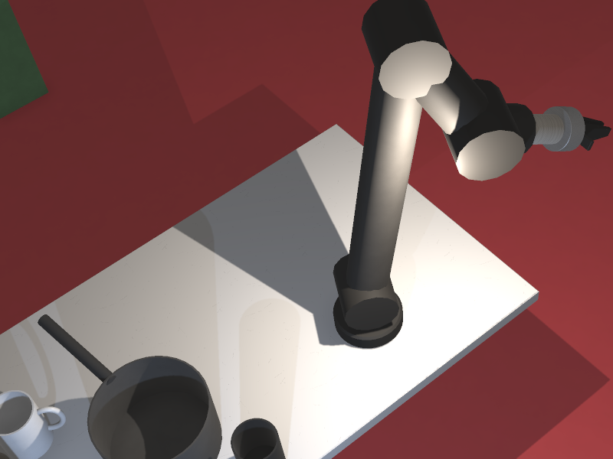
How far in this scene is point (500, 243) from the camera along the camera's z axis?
267.8cm

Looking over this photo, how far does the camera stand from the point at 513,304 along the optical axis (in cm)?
165.1

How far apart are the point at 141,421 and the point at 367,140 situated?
65.0 cm

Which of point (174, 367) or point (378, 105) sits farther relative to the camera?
point (174, 367)

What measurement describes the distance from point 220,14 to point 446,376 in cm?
175.8

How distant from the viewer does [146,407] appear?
1600mm

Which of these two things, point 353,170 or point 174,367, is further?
point 353,170

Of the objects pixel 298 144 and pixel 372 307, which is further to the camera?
pixel 298 144

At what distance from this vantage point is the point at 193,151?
3.057 m

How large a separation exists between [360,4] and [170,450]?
7.526 ft

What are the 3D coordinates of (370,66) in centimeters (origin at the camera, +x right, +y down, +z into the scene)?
(22.4, -57.2, 322.4)

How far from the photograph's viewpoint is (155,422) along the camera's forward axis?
1579 millimetres

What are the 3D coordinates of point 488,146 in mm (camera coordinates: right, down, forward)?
(239, -109, 1212)

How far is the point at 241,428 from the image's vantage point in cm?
146.4

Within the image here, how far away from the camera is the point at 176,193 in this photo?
116.00 inches

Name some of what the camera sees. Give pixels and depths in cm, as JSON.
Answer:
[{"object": "pot", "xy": [147, 406], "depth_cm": 160.1}]

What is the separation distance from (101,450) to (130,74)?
2094 mm

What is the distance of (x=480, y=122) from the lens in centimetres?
120.4
